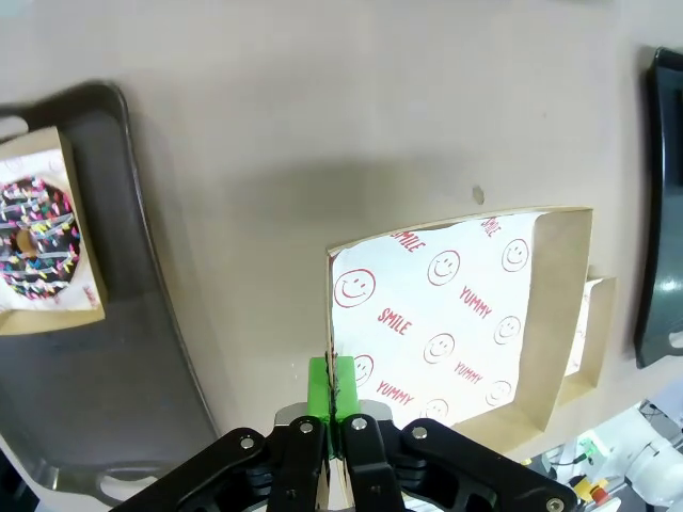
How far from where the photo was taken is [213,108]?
250 millimetres

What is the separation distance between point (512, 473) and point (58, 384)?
391mm

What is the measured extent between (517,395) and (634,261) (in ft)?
0.89

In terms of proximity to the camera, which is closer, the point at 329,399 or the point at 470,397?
the point at 329,399

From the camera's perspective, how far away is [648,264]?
0.34 metres

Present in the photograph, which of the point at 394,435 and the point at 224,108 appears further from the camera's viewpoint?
the point at 224,108

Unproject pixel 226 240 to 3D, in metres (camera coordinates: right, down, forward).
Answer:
(-0.085, -0.015, 0.281)

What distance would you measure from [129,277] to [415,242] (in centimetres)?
23.0

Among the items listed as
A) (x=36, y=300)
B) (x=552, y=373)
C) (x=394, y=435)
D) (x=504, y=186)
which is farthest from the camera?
(x=504, y=186)

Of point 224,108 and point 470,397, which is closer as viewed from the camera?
point 470,397

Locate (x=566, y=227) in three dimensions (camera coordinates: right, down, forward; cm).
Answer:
(11.6, -1.7, 17.5)

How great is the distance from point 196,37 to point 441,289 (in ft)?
0.78

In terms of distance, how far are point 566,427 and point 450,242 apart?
415 millimetres

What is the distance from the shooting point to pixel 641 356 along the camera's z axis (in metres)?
0.38

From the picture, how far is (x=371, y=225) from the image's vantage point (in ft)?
0.96

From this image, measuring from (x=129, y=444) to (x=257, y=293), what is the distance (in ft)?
0.73

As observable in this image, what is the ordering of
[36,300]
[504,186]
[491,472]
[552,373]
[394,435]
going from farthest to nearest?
[504,186] > [36,300] > [552,373] > [394,435] > [491,472]

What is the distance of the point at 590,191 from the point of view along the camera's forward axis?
0.31 m

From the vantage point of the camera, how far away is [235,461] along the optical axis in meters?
0.09

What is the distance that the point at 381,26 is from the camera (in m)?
0.25

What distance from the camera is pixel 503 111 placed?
279 mm

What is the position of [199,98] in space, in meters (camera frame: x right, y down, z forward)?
(-0.101, -0.116, 0.247)

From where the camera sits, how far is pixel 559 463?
0.62 meters
